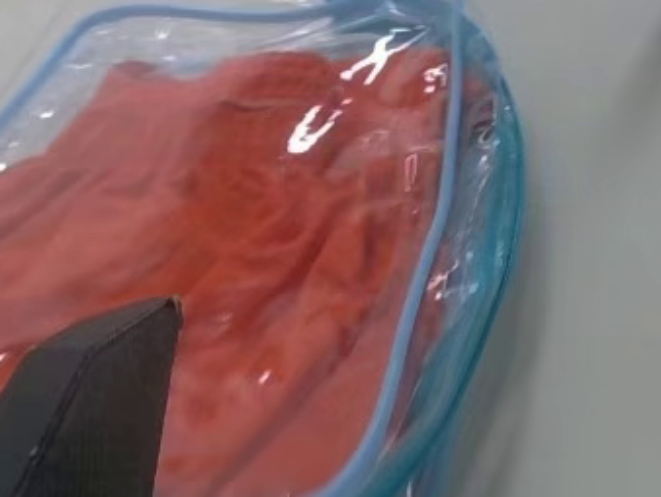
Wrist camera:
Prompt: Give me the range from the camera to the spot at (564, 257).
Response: approx. 0.228 m

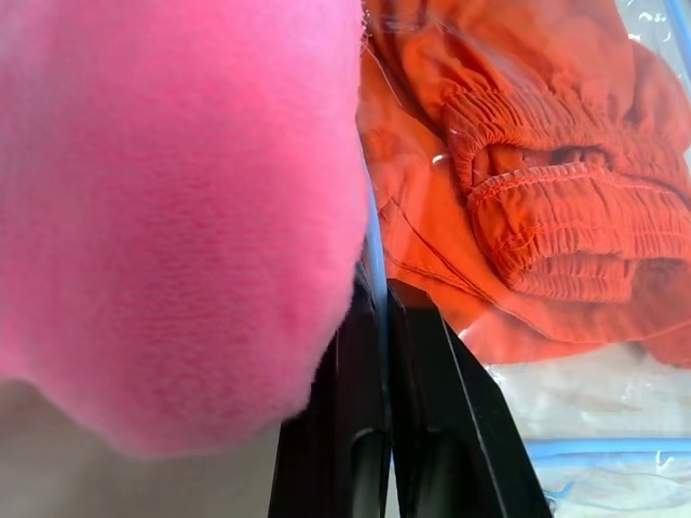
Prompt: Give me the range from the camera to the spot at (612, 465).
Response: approx. 0.132 m

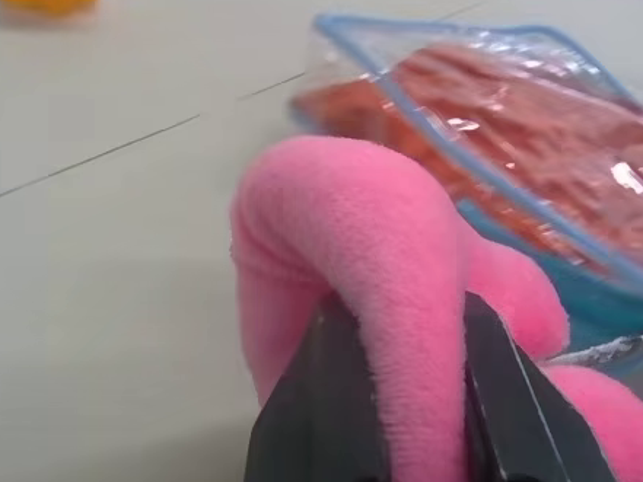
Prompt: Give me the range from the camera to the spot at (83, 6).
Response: approx. 0.330 m

